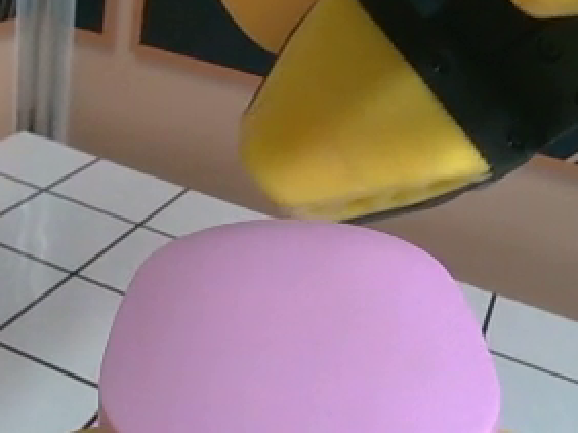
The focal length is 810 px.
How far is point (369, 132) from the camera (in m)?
0.176
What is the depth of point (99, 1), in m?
0.824
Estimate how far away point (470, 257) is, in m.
0.769
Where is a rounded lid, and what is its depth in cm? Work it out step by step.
Pixel: (300, 395)
Edge pixels: (100, 394), (499, 412)
Size in pixels = √((499 − 100)² + (412 − 394)²) = 399 px
Physical size ≈ 3.5 cm
Distance = focal length × physical size / size in pixels = 810 × 3.5 / 399 = 7.1 cm
